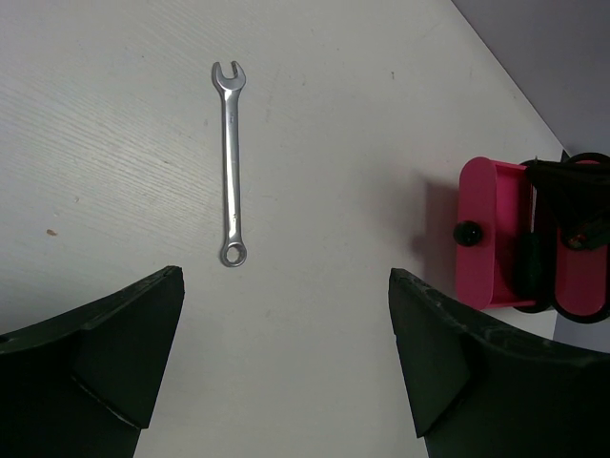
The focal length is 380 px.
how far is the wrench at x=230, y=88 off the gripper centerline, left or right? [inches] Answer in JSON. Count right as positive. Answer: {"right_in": -2.3}
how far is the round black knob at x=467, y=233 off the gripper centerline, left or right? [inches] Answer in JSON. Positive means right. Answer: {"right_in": 7.7}
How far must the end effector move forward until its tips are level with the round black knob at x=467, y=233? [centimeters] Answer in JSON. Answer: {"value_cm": 18.6}
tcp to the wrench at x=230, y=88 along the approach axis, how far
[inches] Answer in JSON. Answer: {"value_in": 9.4}
